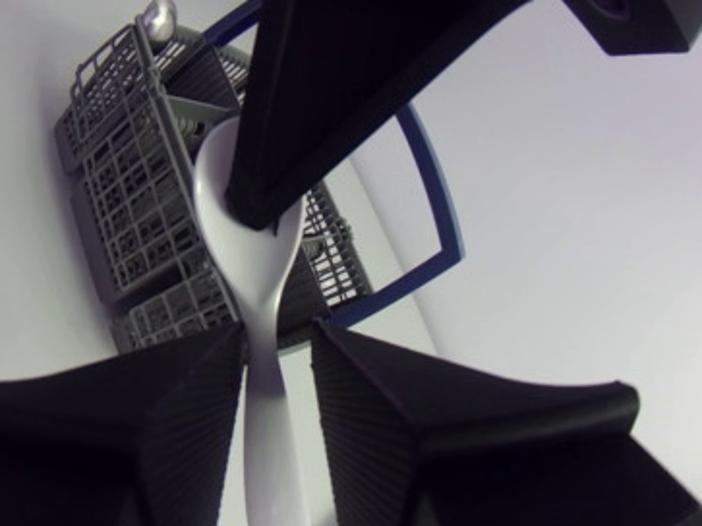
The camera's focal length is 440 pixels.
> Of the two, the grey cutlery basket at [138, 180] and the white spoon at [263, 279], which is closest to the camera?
The white spoon
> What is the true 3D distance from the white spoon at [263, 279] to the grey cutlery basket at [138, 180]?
About 15.4 cm
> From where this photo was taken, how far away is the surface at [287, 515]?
About 10.3 cm
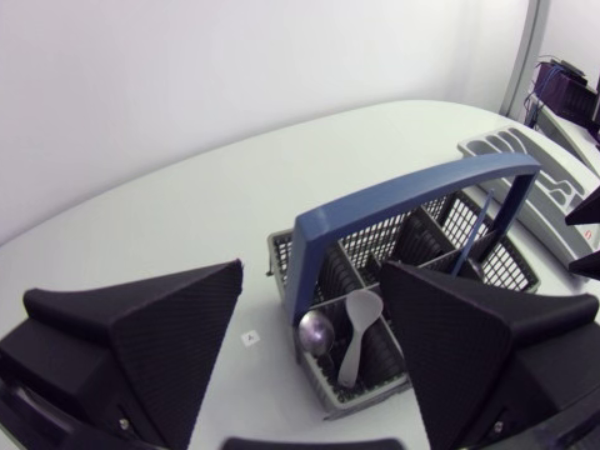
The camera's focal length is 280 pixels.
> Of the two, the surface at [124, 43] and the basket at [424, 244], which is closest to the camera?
The basket at [424, 244]
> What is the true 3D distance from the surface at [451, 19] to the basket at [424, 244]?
About 79.8 cm
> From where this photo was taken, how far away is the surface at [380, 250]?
About 31.7 cm
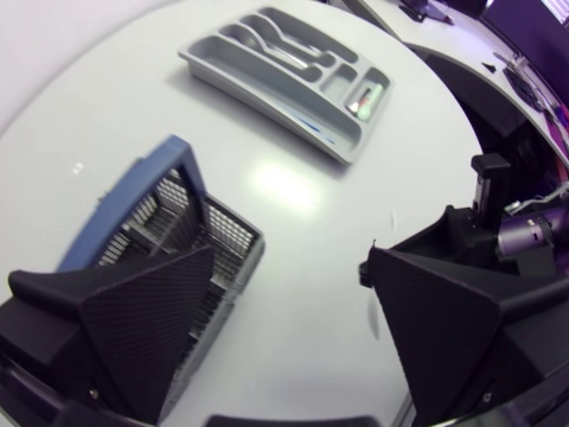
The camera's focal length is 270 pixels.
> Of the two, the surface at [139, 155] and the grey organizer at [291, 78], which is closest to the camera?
The surface at [139, 155]
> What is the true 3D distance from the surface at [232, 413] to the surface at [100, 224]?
About 28.9 cm
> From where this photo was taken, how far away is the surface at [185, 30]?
About 48.1 cm
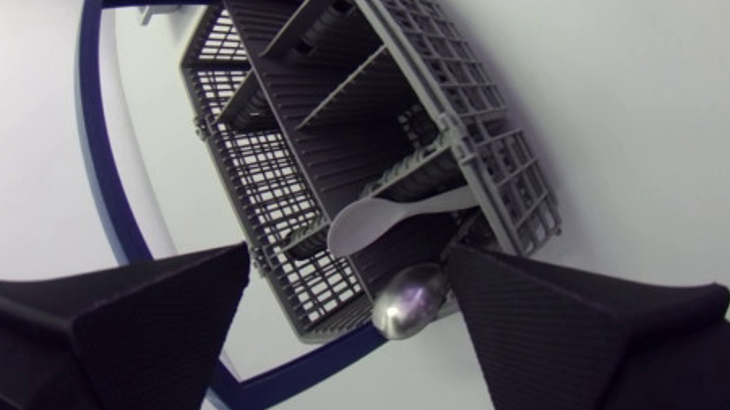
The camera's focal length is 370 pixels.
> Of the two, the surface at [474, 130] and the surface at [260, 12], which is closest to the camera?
The surface at [474, 130]
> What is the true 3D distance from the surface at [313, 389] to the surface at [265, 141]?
About 34.3 cm
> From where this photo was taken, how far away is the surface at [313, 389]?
About 44.3 cm
